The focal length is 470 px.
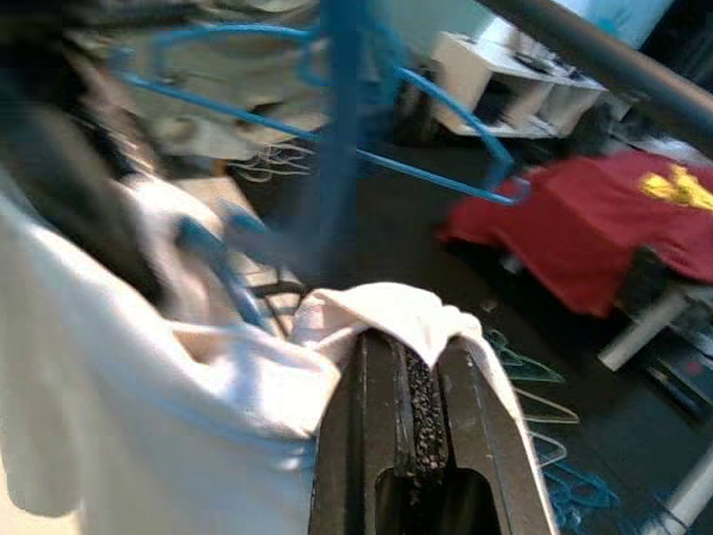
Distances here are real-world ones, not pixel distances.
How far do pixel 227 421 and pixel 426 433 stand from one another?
0.042 m

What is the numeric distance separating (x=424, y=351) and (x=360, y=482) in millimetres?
26

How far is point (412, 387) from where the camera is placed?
0.255 feet

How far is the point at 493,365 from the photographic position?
0.089 metres

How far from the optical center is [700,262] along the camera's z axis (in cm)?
109.5

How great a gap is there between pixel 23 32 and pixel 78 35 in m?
0.018

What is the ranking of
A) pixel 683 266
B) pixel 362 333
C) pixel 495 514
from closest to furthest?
1. pixel 495 514
2. pixel 362 333
3. pixel 683 266

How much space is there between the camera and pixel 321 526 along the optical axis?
62 millimetres

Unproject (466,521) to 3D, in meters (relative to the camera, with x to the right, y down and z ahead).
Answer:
(0.016, 0.036, 0.066)

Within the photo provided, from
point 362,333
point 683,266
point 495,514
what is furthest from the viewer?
point 683,266

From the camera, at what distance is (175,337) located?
11.2 centimetres

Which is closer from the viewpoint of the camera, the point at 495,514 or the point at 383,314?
the point at 495,514

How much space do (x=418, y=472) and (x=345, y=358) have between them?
0.097 ft

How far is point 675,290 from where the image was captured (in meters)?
1.154

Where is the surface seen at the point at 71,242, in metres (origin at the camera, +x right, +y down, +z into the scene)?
(-0.083, -0.007, 0.134)

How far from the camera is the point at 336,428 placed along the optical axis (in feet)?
0.242

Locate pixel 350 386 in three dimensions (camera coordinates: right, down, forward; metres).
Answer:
(-0.001, 0.020, 0.079)

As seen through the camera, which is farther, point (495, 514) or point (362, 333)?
point (362, 333)

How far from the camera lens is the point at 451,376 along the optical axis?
0.264ft

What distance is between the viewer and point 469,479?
6.5 centimetres

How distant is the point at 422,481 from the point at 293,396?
3.3 centimetres

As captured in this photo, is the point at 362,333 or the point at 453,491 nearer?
the point at 453,491

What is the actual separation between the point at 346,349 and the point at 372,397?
0.018 metres
